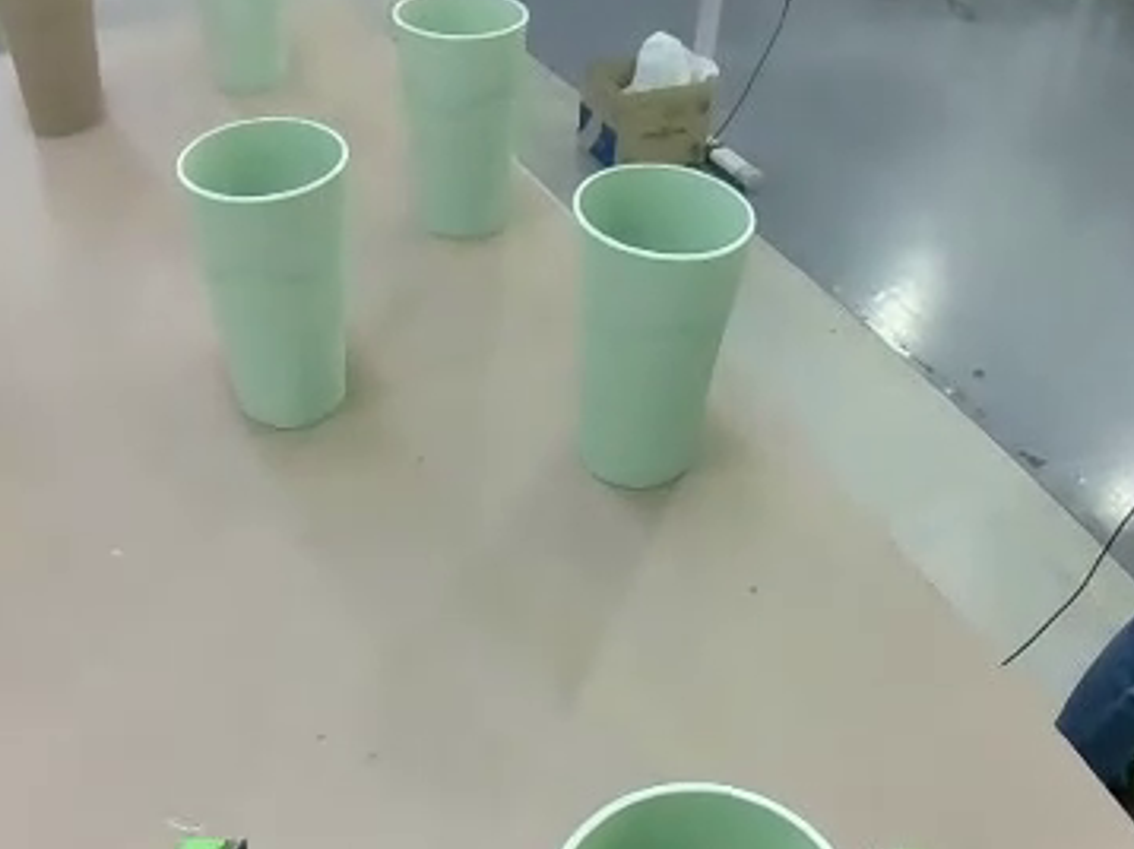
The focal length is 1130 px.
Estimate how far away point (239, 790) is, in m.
0.492
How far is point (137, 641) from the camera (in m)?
0.547
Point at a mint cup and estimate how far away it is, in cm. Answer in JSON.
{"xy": [258, 220], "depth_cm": 53.7}
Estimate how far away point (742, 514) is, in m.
0.609
